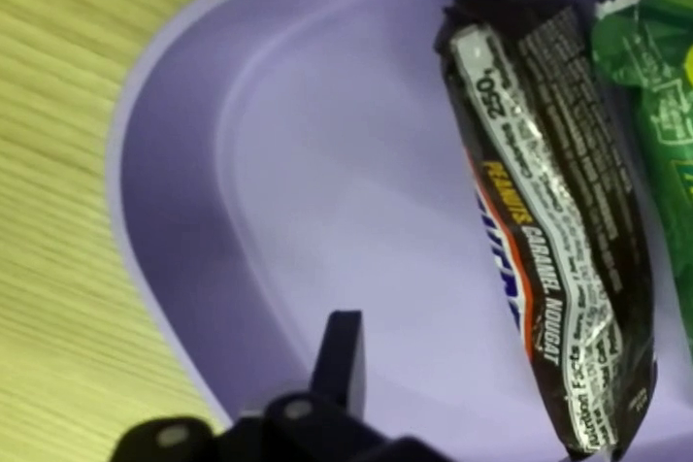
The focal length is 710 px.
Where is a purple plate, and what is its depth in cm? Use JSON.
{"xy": [292, 206], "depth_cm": 19.6}
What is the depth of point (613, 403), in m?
0.179
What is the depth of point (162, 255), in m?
0.185
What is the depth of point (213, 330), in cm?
19.8
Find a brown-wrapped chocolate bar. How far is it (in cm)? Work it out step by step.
Position in the image: (559, 213)
Edge pixels: (489, 235), (634, 194)
Size in pixels = √((634 − 489)² + (235 − 194)²) = 151 px
True size ≈ 3.5 cm
Depth = focal length × true size ÷ size in pixels = 710 × 3.5 ÷ 151 = 16.5 cm
